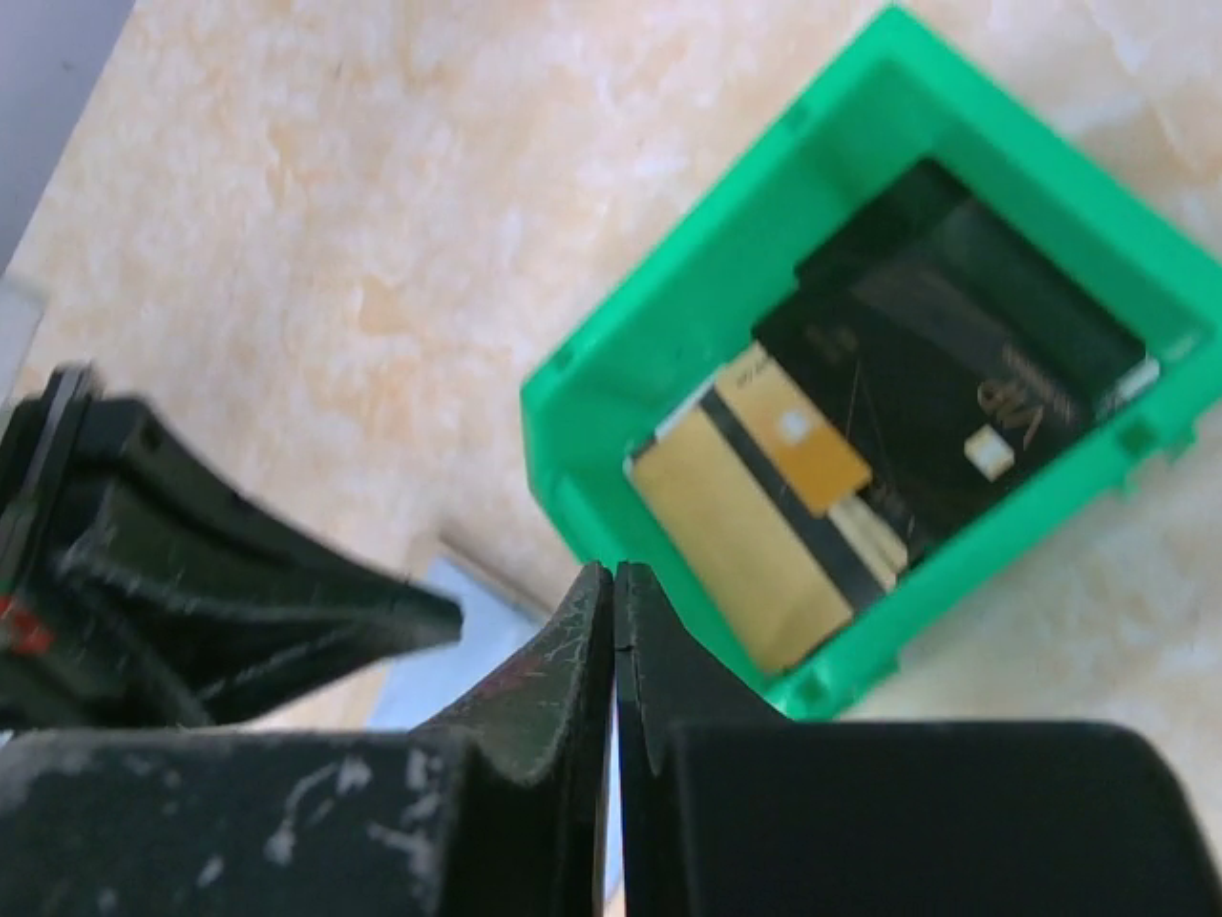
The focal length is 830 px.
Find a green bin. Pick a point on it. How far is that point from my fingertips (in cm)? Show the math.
Where the fingertips would meet: pixel (620, 578), depth: about 14.9 cm
Green bin: pixel (896, 106), depth: about 21.6 cm
Forward = object depth - fingertip depth = 21.6 - 14.9 = 6.7 cm
Right of the fingertips: about 7.1 cm
Down from the fingertips: about -11.5 cm
Straight-line distance = sqrt(forward^2 + right^2 + down^2) = sqrt(6.7^2 + 7.1^2 + (-11.5)^2) = 15.1 cm
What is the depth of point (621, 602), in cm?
12.0
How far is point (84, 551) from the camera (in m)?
0.180
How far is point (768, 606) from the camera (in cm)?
26.2
